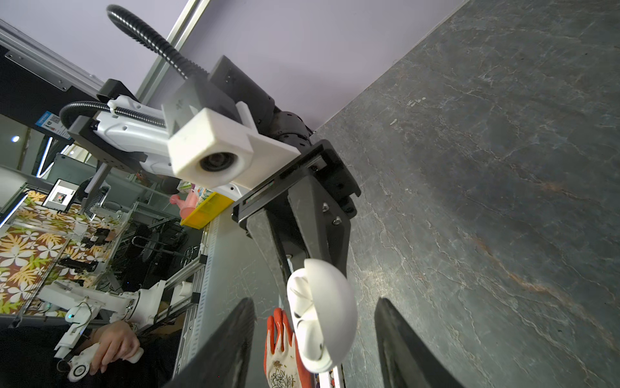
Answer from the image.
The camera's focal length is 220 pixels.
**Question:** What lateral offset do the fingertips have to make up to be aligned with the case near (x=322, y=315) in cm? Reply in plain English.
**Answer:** Probably 0.5 centimetres right.

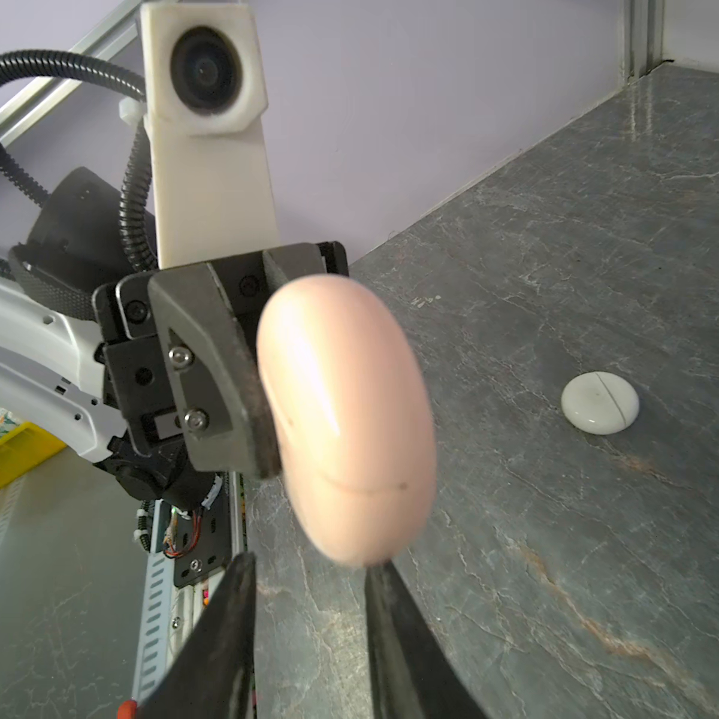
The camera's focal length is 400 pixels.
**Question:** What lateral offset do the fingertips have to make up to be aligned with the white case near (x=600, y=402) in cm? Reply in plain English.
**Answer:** Probably 22.9 centimetres right.

